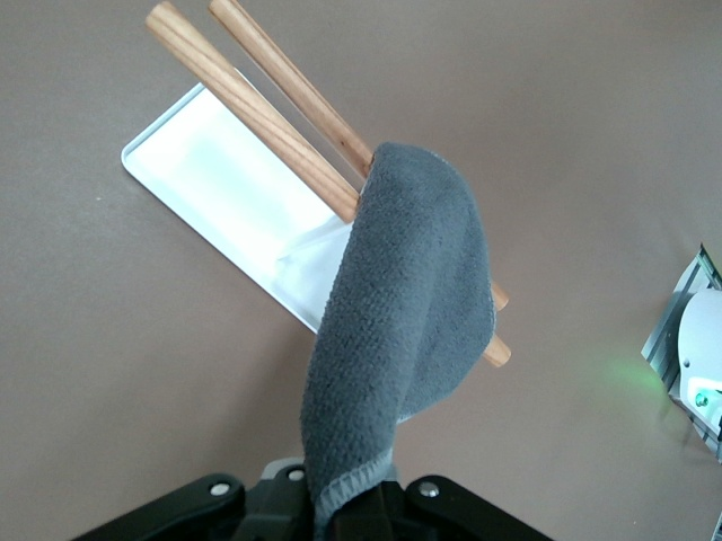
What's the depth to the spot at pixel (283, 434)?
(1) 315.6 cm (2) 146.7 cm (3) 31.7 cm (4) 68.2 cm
(3) 31.7 cm
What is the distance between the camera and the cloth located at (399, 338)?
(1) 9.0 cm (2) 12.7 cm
(2) 12.7 cm
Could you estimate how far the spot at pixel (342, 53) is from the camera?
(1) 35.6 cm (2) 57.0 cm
(1) 35.6 cm
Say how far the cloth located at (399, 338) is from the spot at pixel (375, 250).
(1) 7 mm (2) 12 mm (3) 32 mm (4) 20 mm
(3) 32 mm
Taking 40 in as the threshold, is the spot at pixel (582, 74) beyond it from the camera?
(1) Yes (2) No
(2) No
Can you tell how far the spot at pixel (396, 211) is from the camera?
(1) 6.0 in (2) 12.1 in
(1) 6.0 in
